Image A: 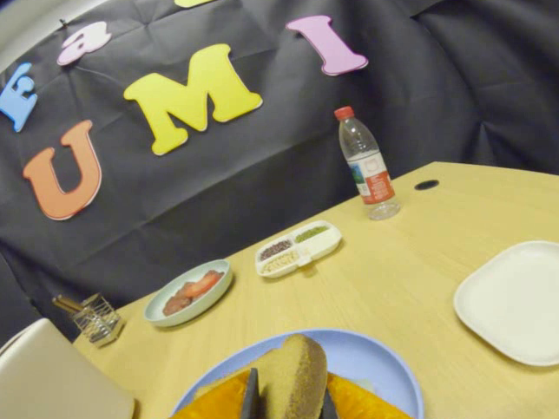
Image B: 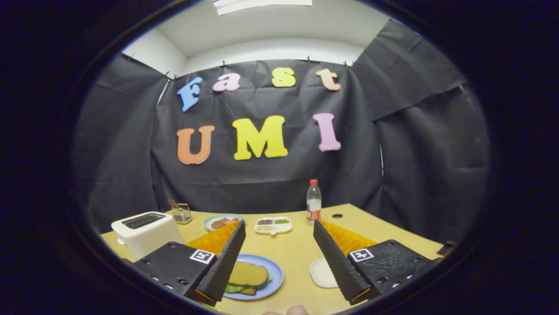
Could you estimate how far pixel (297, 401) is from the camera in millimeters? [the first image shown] 83
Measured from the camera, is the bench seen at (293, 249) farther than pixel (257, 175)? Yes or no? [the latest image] no
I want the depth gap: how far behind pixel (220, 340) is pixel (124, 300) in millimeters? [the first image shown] 459
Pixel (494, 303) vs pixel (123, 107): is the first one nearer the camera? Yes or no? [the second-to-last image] yes
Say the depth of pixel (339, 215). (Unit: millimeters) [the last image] 615
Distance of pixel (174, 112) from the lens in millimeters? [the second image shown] 835
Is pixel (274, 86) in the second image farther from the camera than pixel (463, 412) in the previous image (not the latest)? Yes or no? yes
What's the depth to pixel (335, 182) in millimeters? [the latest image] 929
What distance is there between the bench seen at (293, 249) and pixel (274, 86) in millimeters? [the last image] 1132
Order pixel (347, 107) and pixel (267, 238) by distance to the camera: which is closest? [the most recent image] pixel (267, 238)
